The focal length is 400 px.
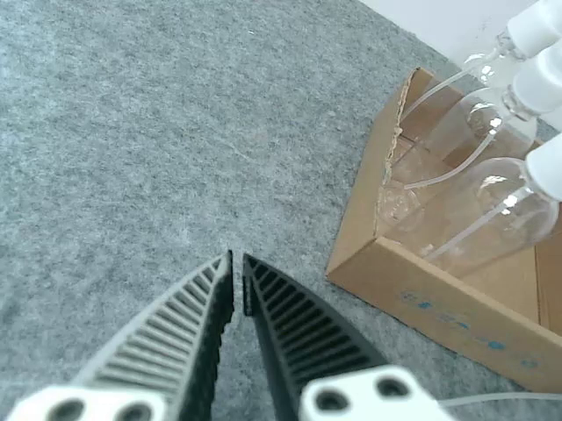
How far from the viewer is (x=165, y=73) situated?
0.230 m

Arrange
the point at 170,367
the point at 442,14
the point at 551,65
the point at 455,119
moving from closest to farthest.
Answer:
the point at 170,367 → the point at 551,65 → the point at 455,119 → the point at 442,14

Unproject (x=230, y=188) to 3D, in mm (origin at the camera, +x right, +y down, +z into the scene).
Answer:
(-26, -13, 208)

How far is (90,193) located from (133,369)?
12.0cm

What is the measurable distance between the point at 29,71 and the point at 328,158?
0.167 meters

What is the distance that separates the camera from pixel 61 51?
215 mm

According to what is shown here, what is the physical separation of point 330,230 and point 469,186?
72 millimetres

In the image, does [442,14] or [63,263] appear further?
[442,14]

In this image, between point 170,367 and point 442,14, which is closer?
point 170,367

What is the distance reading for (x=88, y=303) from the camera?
0.535 feet

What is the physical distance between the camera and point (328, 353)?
0.296ft

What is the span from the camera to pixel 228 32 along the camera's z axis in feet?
0.860

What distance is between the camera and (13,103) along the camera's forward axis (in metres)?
0.193

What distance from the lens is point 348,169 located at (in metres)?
0.239

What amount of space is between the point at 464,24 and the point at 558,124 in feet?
0.497

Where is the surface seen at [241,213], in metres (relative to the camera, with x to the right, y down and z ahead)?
(-0.020, 0.000, 0.203)

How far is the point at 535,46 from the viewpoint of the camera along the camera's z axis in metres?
0.192

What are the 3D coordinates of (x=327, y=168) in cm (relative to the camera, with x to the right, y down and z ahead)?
(2.8, -2.6, 23.4)

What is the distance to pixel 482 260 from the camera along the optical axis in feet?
0.624

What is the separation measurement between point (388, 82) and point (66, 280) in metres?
0.247

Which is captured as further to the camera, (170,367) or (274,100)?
(274,100)

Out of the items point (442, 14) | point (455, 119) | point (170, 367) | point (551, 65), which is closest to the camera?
point (170, 367)

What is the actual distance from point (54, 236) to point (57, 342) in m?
0.045
